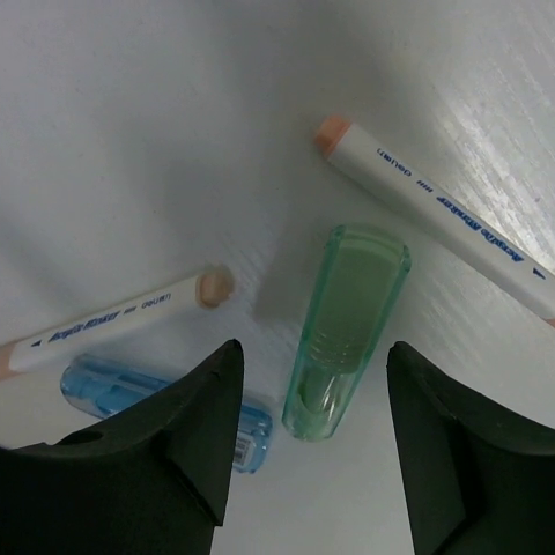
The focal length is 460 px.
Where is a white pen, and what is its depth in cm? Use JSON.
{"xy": [345, 143], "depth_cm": 13.3}
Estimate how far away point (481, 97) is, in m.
0.127
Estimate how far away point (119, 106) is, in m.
0.140
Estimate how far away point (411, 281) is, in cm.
15.0
